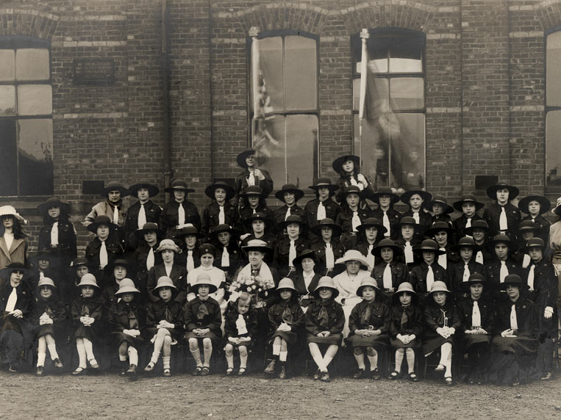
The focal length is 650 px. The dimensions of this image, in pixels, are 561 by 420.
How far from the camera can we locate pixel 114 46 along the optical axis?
33.4 feet

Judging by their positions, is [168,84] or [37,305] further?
[168,84]

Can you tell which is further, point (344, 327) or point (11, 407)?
point (344, 327)

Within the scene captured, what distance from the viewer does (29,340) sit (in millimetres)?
7032

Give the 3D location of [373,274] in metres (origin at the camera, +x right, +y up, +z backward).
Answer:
(1.04, -0.73, -7.25)

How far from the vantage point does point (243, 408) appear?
5688 millimetres

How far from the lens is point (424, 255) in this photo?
7218mm

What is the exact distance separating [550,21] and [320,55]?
3507 millimetres

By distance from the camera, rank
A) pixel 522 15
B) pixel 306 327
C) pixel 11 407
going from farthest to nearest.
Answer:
pixel 522 15, pixel 306 327, pixel 11 407

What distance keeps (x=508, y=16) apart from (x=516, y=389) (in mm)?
5963

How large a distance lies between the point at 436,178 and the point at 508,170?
1078 millimetres

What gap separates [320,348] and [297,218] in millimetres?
1637

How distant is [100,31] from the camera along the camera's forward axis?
1021 cm

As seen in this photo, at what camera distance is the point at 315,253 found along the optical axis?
7.49 m

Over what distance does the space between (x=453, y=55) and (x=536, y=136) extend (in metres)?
1.77

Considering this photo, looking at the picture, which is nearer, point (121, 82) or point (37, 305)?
point (37, 305)

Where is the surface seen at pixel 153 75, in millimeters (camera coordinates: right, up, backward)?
(-1987, 2108, -10128)

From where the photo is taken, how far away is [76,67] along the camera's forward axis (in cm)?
1022

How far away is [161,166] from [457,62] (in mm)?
4855

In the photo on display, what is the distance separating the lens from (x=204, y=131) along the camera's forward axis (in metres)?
10.1

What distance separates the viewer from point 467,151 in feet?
32.3

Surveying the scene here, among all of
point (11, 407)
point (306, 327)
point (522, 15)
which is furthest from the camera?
point (522, 15)

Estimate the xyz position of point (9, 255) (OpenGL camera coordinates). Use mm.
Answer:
(-3084, -515, -7412)
